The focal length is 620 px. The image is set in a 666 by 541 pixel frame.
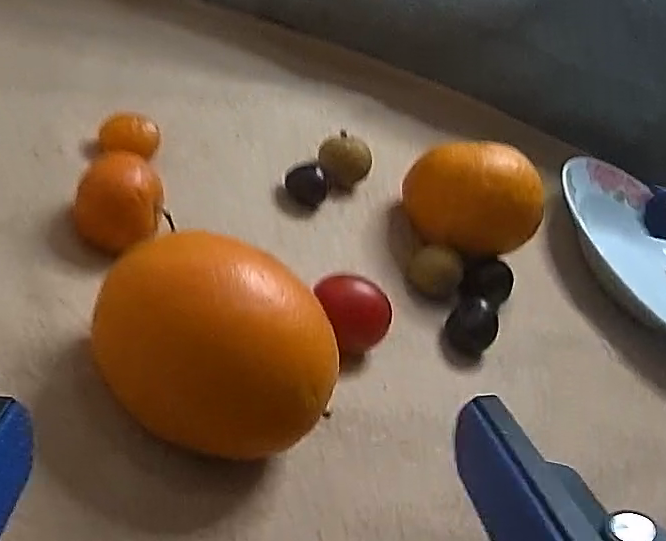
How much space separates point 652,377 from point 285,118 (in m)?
0.27

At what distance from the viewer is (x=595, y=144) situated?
0.47 m

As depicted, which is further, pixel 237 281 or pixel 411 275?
pixel 411 275

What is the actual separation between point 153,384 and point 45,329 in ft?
0.19

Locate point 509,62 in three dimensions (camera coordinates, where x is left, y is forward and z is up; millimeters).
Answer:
(-128, 407, 144)

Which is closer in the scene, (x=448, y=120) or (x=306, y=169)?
(x=306, y=169)

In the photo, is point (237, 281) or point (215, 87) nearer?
point (237, 281)

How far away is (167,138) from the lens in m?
0.29

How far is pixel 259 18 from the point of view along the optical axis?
38.2 centimetres

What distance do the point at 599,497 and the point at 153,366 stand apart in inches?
8.19

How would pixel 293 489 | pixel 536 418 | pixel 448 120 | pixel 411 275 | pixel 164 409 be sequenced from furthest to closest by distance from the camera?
pixel 448 120 > pixel 411 275 > pixel 536 418 > pixel 293 489 > pixel 164 409

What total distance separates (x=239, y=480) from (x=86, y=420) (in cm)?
5.1

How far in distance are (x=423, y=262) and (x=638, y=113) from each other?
29.8 centimetres

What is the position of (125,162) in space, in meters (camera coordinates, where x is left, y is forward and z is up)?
(0.076, 0.215, 0.040)

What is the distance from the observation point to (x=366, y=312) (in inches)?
9.19

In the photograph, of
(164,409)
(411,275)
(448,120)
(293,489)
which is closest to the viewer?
(164,409)

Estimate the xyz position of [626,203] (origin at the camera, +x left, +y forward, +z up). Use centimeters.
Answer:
(-23.5, 44.8, 4.9)

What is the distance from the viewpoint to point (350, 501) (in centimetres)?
19.6

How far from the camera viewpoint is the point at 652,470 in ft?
0.90

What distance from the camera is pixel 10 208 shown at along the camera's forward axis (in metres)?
0.21

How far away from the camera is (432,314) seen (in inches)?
11.18

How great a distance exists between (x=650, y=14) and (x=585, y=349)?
26.2cm

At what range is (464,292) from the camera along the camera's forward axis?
30.4 cm
